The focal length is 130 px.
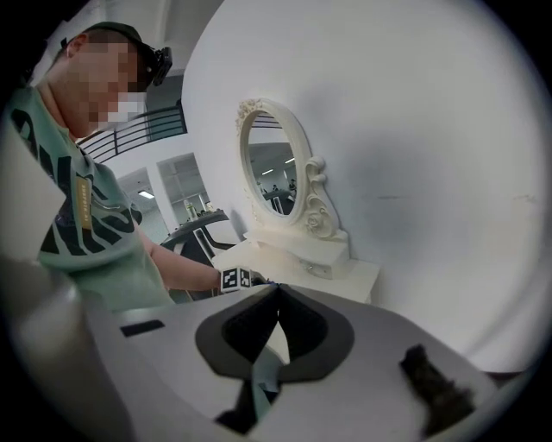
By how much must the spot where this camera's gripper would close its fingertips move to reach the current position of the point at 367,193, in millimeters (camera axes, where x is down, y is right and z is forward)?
(-141, 297, 265)

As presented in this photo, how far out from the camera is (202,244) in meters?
1.034

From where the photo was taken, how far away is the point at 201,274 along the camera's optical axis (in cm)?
33.6

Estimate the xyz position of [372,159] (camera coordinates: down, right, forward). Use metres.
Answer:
(-0.184, 0.279, 0.320)

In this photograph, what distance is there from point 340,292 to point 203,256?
3.583 ft

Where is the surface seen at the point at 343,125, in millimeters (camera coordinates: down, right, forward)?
(-303, 207, 336)

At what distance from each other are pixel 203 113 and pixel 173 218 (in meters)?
1.923

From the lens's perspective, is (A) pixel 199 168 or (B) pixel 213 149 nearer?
(B) pixel 213 149

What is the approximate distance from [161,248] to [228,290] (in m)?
0.237

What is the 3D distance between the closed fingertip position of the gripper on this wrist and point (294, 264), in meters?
0.530

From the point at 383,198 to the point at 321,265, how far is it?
0.979ft

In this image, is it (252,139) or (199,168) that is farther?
(199,168)

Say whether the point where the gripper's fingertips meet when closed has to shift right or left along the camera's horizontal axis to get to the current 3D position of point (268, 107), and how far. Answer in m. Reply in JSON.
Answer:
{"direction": "left", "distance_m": 0.035}

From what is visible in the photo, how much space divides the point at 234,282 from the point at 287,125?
566 millimetres

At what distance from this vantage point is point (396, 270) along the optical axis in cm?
36.6

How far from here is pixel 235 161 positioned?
971 millimetres

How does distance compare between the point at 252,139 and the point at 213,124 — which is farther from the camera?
the point at 213,124

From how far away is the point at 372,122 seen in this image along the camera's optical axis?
27.2 cm

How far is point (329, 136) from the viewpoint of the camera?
38.9 cm

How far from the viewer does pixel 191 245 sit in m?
0.988

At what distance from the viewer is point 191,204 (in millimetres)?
1157

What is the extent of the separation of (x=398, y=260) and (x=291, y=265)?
44.2 cm

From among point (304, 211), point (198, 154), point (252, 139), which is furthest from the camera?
point (198, 154)

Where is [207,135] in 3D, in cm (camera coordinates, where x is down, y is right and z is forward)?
(-102.6, -86.0, 130.1)

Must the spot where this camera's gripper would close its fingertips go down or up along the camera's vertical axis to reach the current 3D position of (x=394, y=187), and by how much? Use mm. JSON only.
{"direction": "up", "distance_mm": 150}

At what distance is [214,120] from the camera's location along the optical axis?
101.2 centimetres

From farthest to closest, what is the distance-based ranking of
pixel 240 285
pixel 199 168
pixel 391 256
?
pixel 199 168 → pixel 391 256 → pixel 240 285
